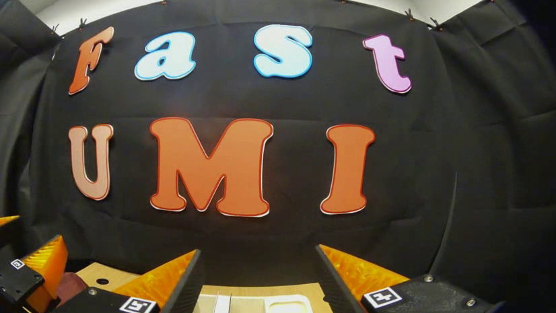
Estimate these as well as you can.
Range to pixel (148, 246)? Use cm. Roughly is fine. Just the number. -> 61
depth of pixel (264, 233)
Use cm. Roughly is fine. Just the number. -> 63
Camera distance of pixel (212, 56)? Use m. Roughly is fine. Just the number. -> 0.61
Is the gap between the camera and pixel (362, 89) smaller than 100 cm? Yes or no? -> Yes
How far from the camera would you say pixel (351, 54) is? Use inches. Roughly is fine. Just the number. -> 25
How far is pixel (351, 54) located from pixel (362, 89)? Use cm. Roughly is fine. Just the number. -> 15
